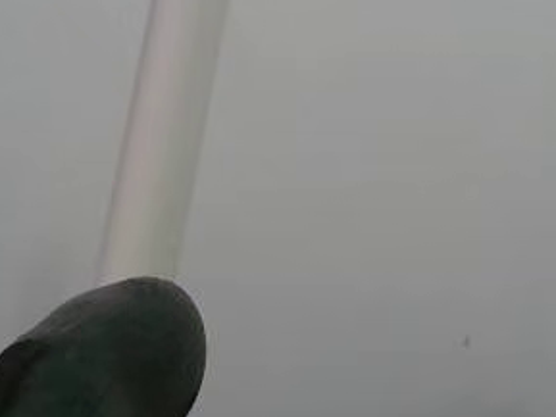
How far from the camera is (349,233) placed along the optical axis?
54.5cm

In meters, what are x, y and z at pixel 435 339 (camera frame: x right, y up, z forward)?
(0.127, -0.105, 0.609)

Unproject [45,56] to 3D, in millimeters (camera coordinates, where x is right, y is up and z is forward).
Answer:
(-130, 85, 463)

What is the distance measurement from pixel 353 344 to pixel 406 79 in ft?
0.646

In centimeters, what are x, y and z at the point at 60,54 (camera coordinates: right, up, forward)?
(-12.2, 8.7, 46.6)

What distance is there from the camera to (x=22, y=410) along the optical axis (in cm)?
6.6

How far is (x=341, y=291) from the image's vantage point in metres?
0.555

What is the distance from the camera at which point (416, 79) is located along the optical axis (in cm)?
54.2

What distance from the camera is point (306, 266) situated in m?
0.536

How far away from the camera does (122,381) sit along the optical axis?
0.076 m

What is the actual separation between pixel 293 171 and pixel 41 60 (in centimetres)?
16.6

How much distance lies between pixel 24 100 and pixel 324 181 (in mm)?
193

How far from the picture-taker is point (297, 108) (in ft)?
1.697

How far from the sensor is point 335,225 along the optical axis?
0.540 m

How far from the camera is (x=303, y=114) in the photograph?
1.702 ft
